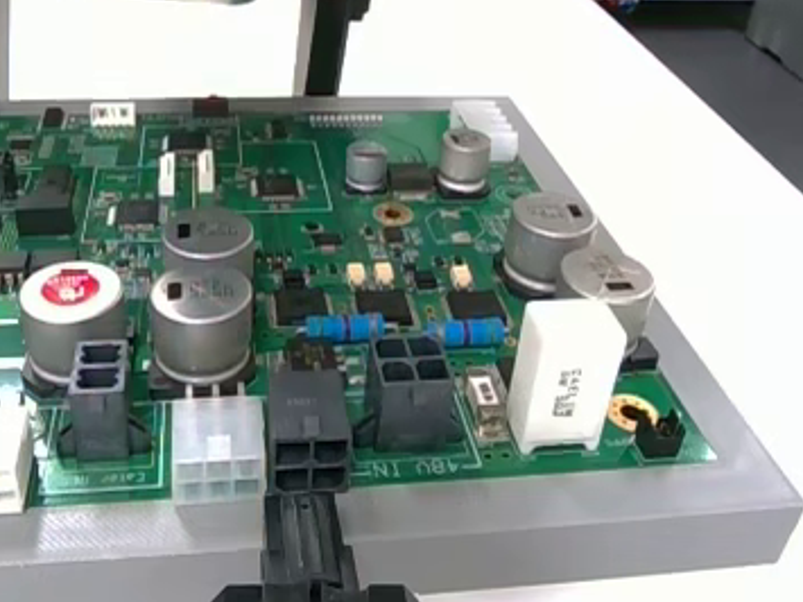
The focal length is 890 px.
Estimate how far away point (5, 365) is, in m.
0.168
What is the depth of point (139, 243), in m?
0.203
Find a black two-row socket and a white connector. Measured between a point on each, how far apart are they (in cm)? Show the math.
Black two-row socket: pixel (306, 424), depth ~ 13.7 cm
White connector: pixel (216, 471), depth ~ 13.6 cm
Gap in the image plane ~ 1.6 cm
Depth gap = 13.7 - 13.6 = 0.1 cm
Distance = sqrt(gap in the image plane**2 + depth gap**2) = sqrt(1.6**2 + 0.1**2) = 1.6 cm
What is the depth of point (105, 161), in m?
0.236
